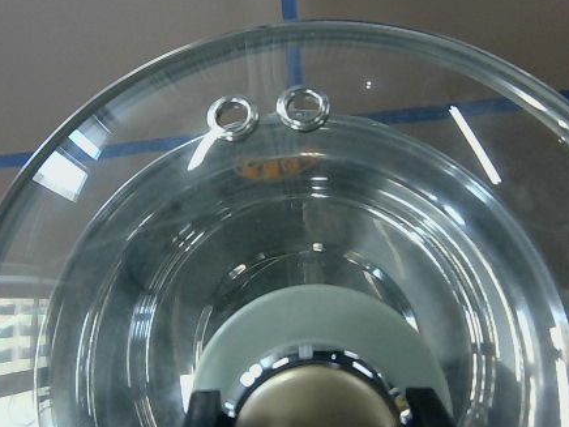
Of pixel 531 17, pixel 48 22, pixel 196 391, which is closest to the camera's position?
pixel 196 391

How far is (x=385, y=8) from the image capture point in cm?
41.3

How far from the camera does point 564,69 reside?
1.305 ft

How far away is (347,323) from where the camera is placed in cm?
15.9

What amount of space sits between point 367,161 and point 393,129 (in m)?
0.017

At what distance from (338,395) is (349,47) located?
11.6 cm

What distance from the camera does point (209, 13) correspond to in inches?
16.72

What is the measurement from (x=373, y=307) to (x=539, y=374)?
10.4cm

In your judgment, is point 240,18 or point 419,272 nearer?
point 419,272

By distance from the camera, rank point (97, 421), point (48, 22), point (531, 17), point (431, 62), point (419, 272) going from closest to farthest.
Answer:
point (431, 62)
point (97, 421)
point (419, 272)
point (531, 17)
point (48, 22)

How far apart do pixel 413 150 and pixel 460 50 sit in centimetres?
4.6

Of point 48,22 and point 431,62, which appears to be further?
point 48,22

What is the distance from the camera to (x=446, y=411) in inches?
5.67

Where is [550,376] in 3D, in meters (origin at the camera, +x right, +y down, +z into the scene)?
(0.098, 0.060, 0.227)

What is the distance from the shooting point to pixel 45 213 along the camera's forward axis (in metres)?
0.204

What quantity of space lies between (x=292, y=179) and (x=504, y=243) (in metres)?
0.082

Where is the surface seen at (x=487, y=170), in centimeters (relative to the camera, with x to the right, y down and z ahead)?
(7.3, -1.6, 21.7)

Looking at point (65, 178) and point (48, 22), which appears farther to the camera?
point (48, 22)

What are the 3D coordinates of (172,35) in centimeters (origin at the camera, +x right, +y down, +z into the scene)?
(-8.0, -12.7, 42.6)

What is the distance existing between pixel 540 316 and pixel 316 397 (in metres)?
0.125

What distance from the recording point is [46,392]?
8.36 inches

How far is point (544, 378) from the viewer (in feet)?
0.748

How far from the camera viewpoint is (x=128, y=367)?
0.748 ft
